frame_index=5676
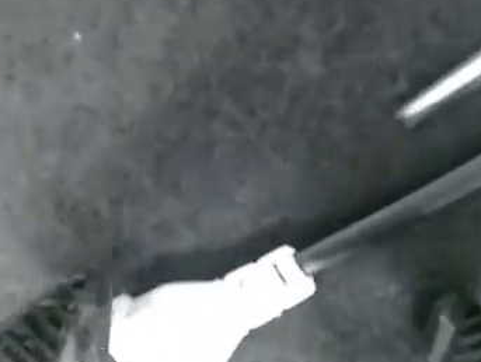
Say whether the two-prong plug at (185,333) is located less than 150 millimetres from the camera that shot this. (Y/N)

Y

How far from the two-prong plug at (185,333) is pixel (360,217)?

38 millimetres

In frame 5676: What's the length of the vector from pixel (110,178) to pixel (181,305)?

28 millimetres

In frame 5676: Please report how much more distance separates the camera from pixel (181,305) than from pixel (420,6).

20 millimetres

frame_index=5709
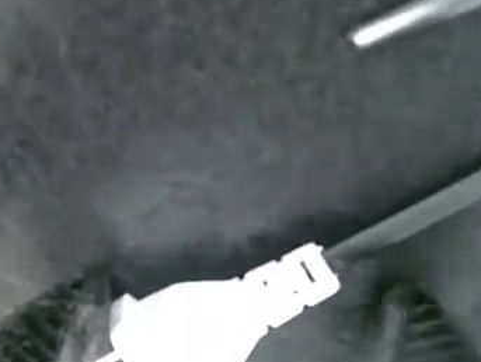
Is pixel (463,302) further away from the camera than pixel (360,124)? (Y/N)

Y

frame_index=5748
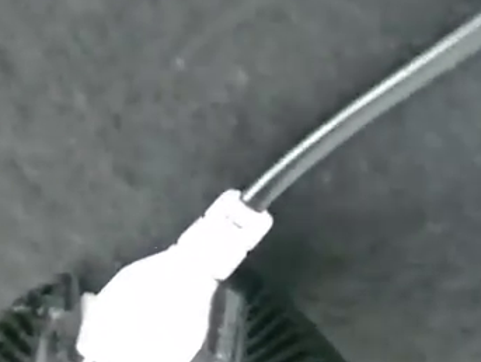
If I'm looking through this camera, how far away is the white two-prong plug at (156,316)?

116 millimetres

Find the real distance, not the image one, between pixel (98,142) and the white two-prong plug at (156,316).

34 millimetres

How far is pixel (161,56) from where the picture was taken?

98 millimetres

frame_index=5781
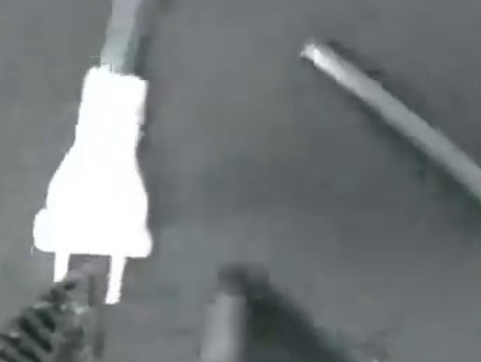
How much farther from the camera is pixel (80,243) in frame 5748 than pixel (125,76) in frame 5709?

22 millimetres

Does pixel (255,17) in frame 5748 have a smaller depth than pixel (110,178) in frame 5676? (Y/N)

Y

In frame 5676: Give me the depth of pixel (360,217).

115 millimetres

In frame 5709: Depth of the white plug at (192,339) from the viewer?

113 millimetres

